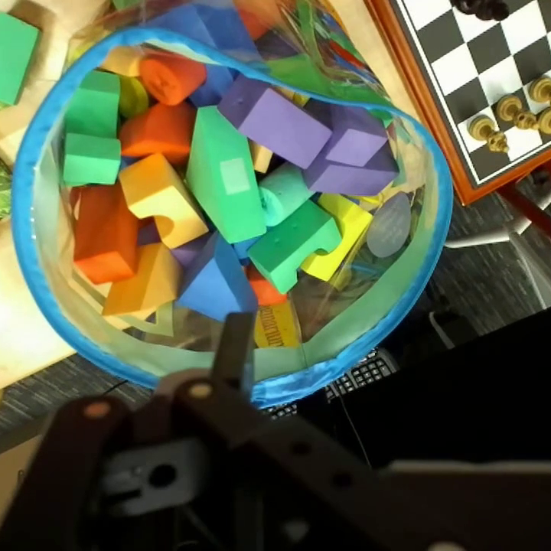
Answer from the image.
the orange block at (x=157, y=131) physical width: 2.0 inches.
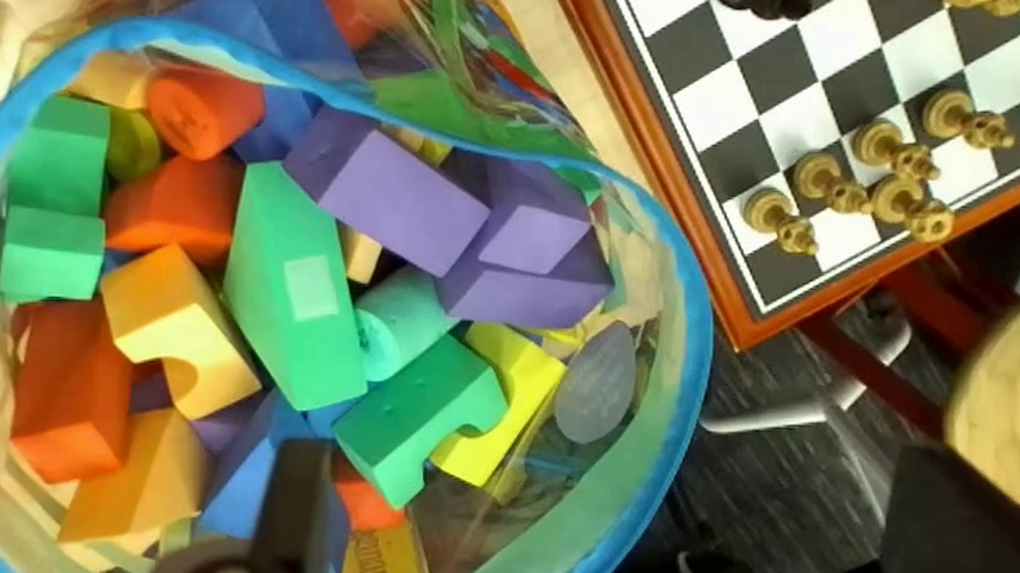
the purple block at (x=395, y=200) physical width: 1.4 inches.
